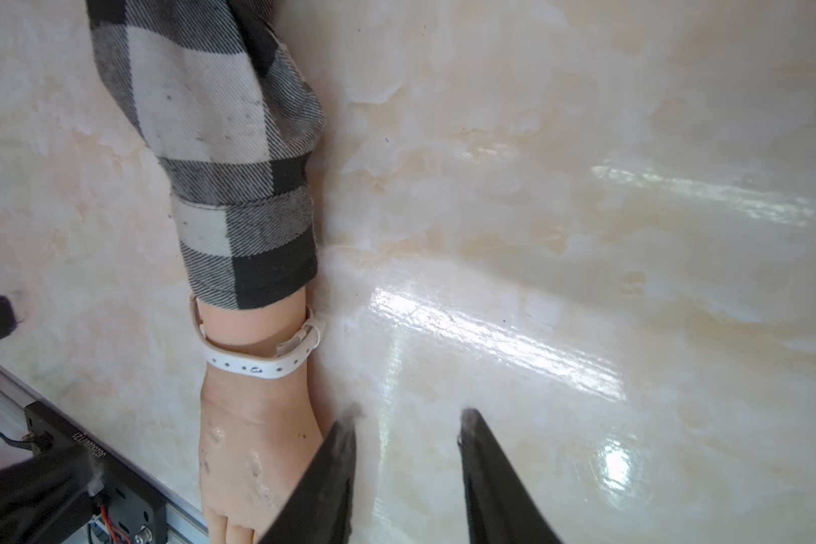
- What vertical jog, in the gripper's own frame, puts the fingertips in line with the plaid sleeve cuff located at (208,88)? Reply in plain English.
- Jog 8.1 centimetres up.
- How far left or right should I steer the arm to line up with the plaid sleeve cuff located at (208,88)? Reply in plain English.
- It's 6.2 centimetres left.
- Find the distance between the plaid sleeve cuff located at (208,88) and the camera. Reply in plain English.
- Maybe 10.7 centimetres.
